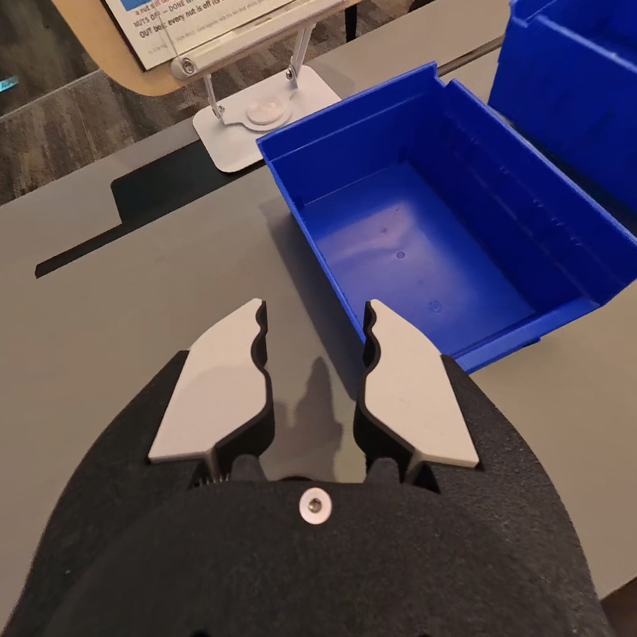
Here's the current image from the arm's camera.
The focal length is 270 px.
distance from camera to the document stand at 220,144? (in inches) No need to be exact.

17

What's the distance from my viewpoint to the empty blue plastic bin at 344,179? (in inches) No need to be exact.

14

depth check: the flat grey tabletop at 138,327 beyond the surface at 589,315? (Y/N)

Y

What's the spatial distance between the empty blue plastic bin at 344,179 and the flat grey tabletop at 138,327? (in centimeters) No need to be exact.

33

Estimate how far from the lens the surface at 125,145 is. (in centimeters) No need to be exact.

157

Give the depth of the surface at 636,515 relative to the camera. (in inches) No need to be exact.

9

